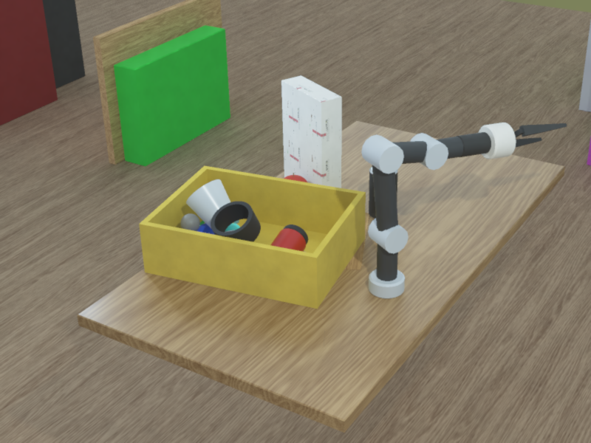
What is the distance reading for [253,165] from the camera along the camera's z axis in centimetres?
423.4

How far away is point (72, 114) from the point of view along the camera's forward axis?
189.51 inches

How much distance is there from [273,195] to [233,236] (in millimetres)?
275

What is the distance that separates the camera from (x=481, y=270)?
6.720 feet

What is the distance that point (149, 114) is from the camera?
4.172m

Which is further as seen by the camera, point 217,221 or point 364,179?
point 364,179

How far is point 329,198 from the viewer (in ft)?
6.905

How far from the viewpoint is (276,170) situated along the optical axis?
4.181m

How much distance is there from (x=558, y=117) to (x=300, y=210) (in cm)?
284.9

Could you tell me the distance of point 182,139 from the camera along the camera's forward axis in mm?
4419

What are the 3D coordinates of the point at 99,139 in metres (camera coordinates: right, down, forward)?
(-0.945, -0.393, 4.518)

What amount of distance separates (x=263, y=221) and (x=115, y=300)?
17.00 inches

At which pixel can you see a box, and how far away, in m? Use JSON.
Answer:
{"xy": [312, 131], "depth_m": 2.209}

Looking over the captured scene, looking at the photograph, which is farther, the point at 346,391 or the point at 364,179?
the point at 364,179

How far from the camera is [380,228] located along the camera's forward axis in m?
1.860

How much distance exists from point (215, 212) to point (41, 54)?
3121mm

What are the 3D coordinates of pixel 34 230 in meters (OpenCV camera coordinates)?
(-1.042, 0.037, 3.744)

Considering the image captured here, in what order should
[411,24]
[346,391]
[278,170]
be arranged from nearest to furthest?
[346,391], [278,170], [411,24]
